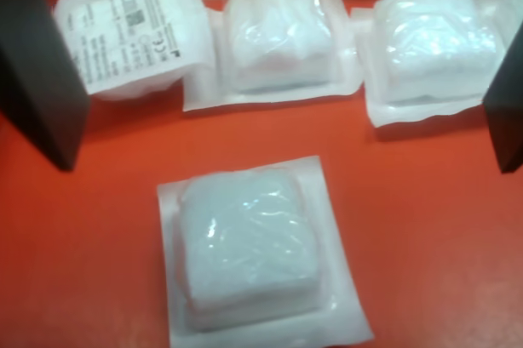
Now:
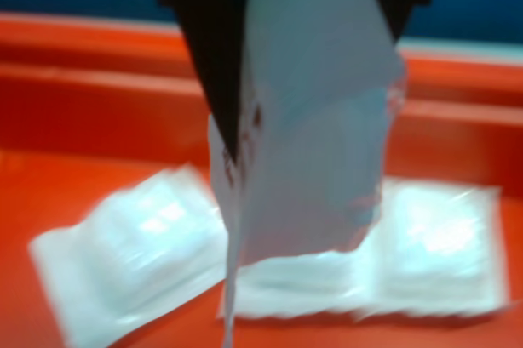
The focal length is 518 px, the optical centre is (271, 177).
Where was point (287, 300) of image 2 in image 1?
[450, 96]
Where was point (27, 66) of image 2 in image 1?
out of view
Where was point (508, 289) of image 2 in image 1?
out of view
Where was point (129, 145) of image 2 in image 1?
out of view
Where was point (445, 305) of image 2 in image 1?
out of view
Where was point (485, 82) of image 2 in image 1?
out of view
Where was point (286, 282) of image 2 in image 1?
[452, 74]
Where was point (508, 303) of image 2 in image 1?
out of view
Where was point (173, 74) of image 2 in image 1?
out of view
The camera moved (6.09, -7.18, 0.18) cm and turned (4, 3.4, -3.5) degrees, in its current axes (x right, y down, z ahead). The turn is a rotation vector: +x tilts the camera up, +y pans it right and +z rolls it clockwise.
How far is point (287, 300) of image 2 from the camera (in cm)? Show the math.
In image 1: (450, 96)
Lens distortion: small
With the camera's turn undone = (450, 96) rotated by (-4, -3.4, 3.5) degrees = (418, 144)
Shift in y = 144 - 300 = -156 px
Pixels from centre = 144 - 177 = -33 px
Depth = (focal length · move down - pixels from centre · move ahead) / shift = (518 · (-7.18) - (-33) · 0.18) / (-156) = (-3719.24 - (-5.94)) / (-156) = -3713.3 / (-156) = 23.8 cm
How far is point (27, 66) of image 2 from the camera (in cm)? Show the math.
In image 1: out of view, so can't triangulate
Estimated depth ≈ 25.0 cm
